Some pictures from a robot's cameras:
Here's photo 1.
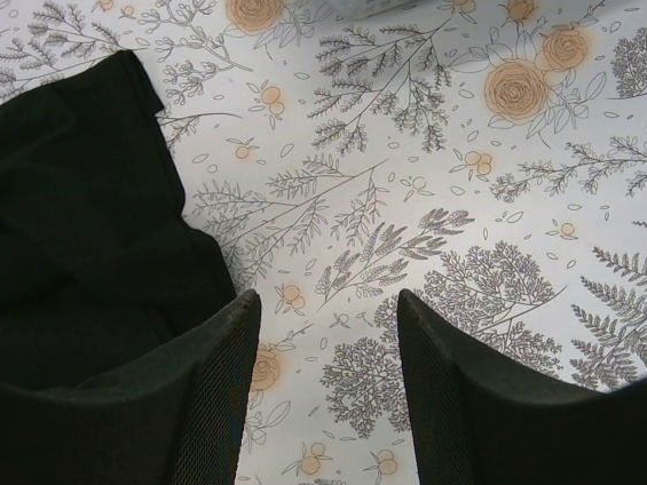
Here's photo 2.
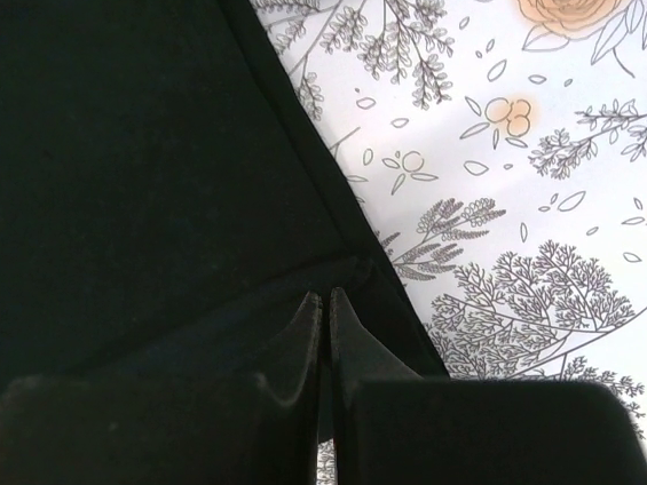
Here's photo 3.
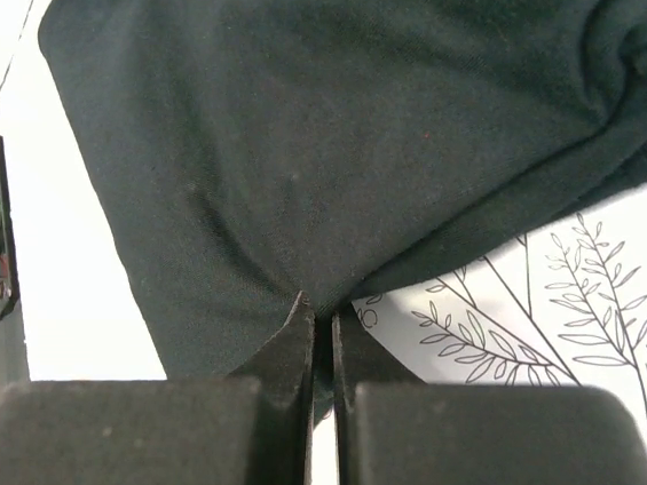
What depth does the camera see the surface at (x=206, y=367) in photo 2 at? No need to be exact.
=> 21 centimetres
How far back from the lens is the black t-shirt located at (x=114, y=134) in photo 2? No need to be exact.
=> 19 centimetres
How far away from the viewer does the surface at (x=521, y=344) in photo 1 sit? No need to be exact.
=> 27 centimetres
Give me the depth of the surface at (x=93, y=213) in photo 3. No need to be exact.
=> 30 centimetres
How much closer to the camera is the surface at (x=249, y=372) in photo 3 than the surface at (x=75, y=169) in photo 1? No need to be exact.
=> 18 centimetres
